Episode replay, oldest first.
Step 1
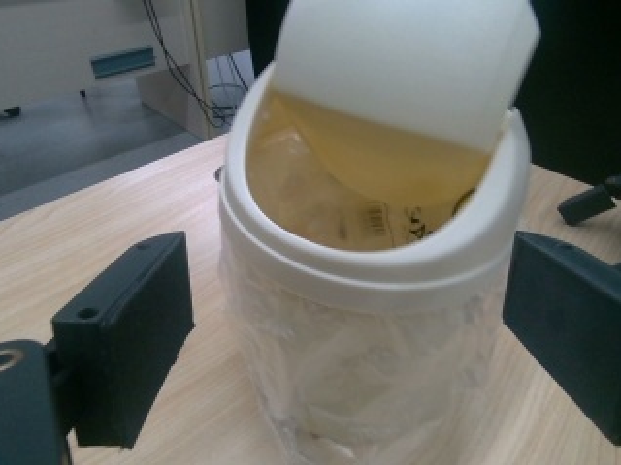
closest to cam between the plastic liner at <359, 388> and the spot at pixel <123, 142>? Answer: plastic liner at <359, 388>
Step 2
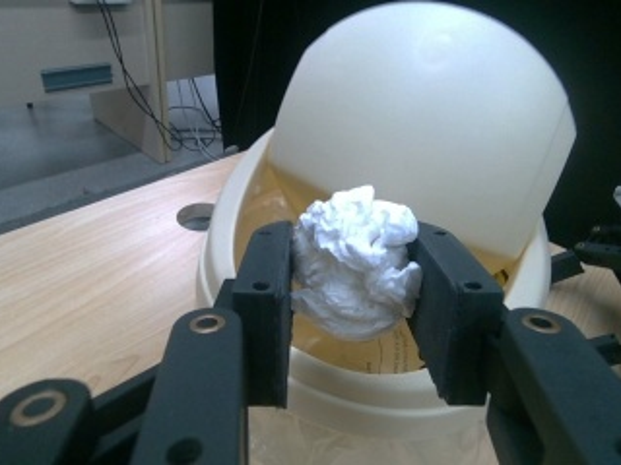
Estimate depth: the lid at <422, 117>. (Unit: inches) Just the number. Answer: 4.9
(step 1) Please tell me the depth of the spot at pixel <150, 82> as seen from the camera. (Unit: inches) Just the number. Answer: 72.7
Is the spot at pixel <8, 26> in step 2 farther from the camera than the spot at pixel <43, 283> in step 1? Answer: Yes.
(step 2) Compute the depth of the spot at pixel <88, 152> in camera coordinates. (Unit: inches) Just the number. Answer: 65.9
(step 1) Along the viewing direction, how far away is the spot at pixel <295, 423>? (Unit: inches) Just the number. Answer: 7.7
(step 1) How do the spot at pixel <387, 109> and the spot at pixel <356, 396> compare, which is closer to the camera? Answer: spot at pixel <387, 109>
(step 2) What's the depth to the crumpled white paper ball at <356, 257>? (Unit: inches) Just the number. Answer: 3.4
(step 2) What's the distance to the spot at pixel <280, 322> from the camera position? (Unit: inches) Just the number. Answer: 2.9
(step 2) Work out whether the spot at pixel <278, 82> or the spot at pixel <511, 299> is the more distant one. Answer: spot at pixel <278, 82>
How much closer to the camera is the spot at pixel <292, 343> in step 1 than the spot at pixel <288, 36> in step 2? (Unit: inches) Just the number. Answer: 43.9
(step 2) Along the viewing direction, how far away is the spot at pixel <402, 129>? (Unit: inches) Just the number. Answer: 5.0
